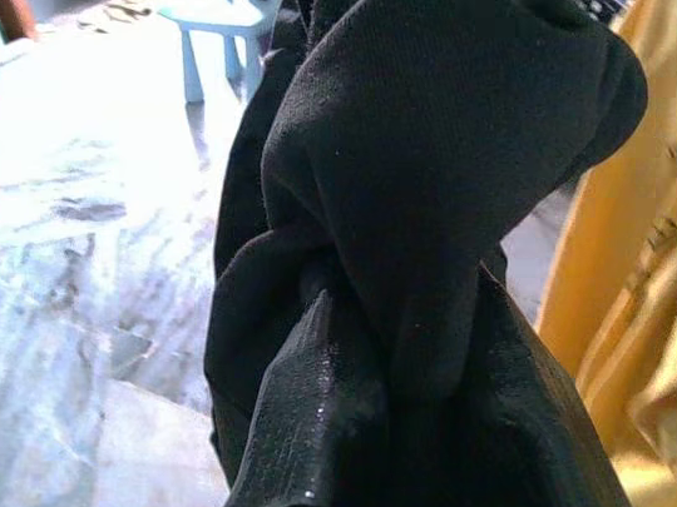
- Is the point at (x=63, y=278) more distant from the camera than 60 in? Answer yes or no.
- no
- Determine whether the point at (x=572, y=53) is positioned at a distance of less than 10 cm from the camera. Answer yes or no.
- yes
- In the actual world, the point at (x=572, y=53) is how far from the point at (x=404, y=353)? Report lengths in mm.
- 42 mm
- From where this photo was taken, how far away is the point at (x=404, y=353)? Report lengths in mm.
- 63 mm
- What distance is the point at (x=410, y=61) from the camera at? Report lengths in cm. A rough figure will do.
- 6 cm
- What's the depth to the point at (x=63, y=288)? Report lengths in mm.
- 1128 mm
